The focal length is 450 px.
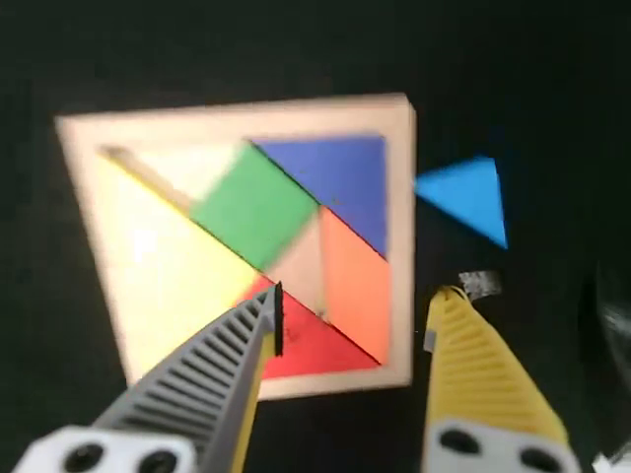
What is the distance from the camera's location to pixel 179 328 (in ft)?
0.600

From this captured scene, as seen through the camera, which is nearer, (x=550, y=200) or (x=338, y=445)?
(x=550, y=200)

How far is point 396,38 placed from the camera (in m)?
0.157

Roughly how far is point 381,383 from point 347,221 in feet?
0.250

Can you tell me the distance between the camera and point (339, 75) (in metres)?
0.159

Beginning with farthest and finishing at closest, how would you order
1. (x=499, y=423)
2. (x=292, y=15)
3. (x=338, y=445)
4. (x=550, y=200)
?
(x=338, y=445) > (x=550, y=200) > (x=292, y=15) > (x=499, y=423)

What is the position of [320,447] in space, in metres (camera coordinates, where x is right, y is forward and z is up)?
(0.007, 0.211, -0.102)

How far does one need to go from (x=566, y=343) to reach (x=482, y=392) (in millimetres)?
142

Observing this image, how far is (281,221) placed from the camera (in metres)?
0.172

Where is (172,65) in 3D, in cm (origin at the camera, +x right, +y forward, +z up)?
(-4.6, 15.5, 5.7)

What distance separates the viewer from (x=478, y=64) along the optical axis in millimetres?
162

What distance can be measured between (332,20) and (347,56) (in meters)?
0.013

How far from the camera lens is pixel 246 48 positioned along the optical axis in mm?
155

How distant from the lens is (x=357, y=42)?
15.6cm

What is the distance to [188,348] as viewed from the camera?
0.097 meters

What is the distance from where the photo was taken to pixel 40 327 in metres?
0.182

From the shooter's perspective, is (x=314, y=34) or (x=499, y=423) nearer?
(x=499, y=423)

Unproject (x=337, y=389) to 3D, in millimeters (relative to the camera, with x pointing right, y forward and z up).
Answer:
(14, 196, -70)

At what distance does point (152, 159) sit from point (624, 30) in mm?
177

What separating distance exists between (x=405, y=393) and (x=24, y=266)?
168 millimetres

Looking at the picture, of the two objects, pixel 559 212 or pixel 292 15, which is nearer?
pixel 292 15

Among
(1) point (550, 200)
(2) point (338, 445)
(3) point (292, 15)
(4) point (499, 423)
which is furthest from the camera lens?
(2) point (338, 445)
